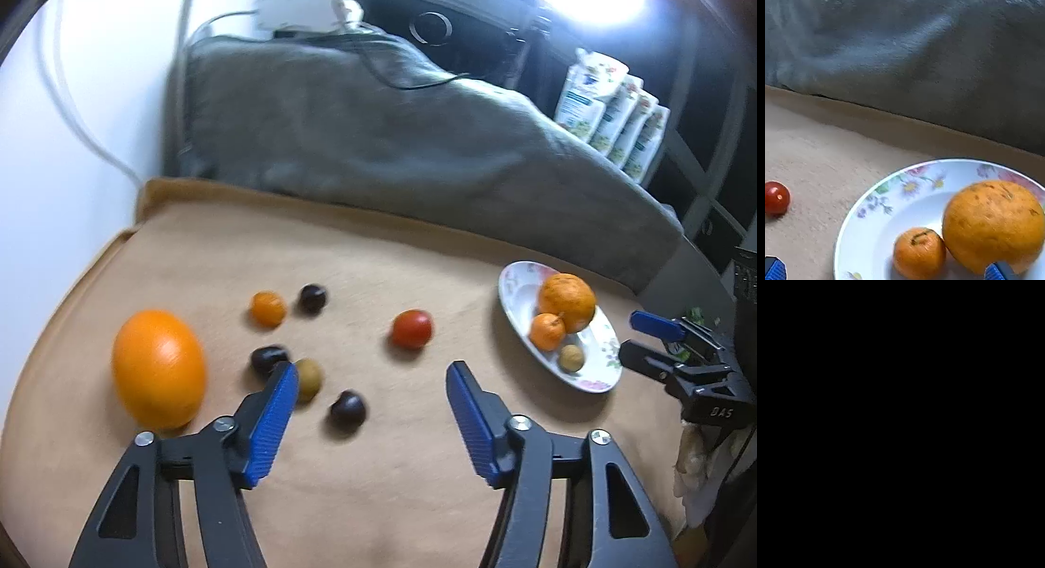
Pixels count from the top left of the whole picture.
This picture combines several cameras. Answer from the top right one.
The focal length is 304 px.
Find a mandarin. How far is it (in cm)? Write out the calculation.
Location: (920, 254)
Edges: (893, 251), (946, 258)
Apparent size = sqrt((946 - 893)^2 + (258 - 251)^2) = 53 px
Physical size ≈ 3.6 cm
Distance = focal length * physical size / apparent size = 304 * 3.6 / 53 = 20.6 cm
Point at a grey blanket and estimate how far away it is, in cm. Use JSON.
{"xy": [979, 45], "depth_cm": 22.3}
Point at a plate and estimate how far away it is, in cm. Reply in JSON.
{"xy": [866, 227], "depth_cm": 22.1}
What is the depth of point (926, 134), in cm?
30.6
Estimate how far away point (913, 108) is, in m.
0.30
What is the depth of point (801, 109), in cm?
38.3
